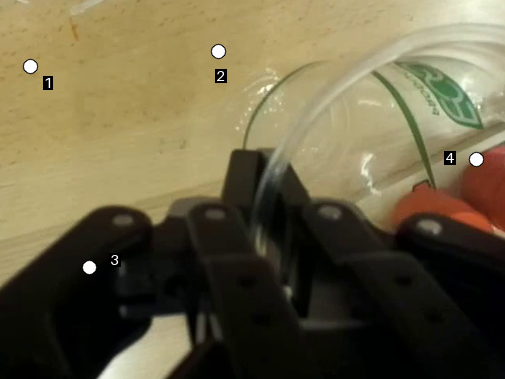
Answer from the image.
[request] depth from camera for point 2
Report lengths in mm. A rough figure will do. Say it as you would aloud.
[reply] three hundred seventeen millimetres
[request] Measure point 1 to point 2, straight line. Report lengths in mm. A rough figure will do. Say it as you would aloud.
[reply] one hundred five millimetres
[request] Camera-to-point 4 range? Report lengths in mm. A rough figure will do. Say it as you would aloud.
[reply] three hundred forty-eight millimetres
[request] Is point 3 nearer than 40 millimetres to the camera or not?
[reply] no
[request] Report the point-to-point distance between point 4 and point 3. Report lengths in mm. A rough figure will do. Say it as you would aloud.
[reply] two hundred eighty-seven millimetres
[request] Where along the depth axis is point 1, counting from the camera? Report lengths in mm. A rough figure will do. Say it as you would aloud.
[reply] three hundred two millimetres
